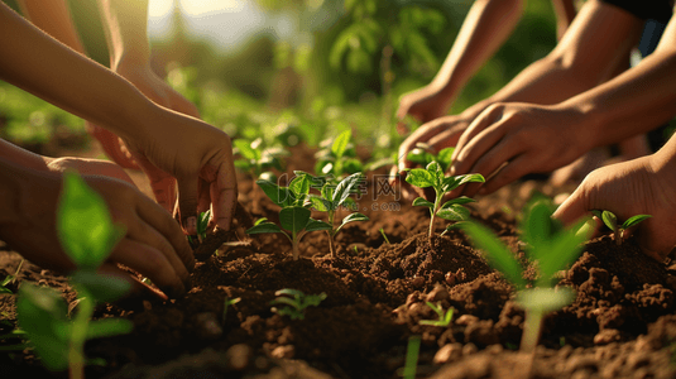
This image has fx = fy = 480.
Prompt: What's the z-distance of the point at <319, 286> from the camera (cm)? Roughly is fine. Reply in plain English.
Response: I'd say 35 centimeters.

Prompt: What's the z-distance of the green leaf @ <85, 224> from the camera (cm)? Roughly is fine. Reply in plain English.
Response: I'd say 24 centimeters.

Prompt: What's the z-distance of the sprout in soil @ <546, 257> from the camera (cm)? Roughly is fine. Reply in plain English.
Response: I'd say 25 centimeters.

